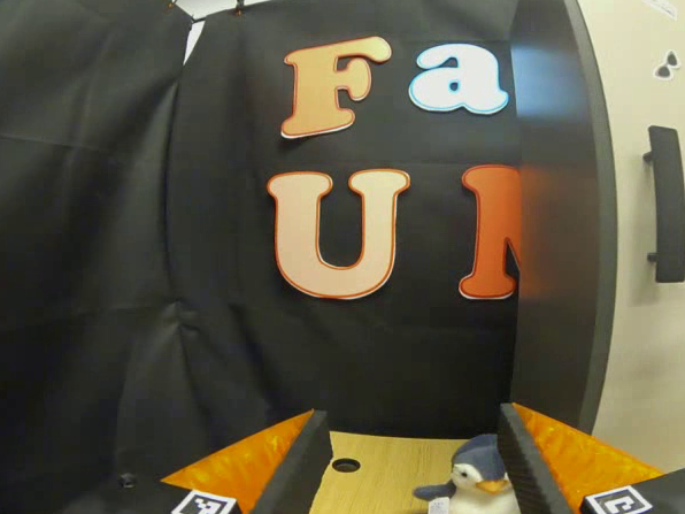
<question>Figure out whether the surface at <609, 127> or the small penguin plush at pixel <472, 511> is nearer the camera.</question>
<answer>The surface at <609, 127>.</answer>
<question>Depth reading at the surface at <469, 250>?</question>
<answer>70.0 cm.</answer>
<question>Tell me the distance from the viewpoint to the surface at <680, 178>.</question>
<answer>18.6 cm.</answer>
<question>Checking: how far is the surface at <259, 308> from my camera right now?</question>
<answer>84.8 cm.</answer>
<question>What's the distance to the surface at <302, 30> from the camera position?</question>
<answer>82.6 cm.</answer>
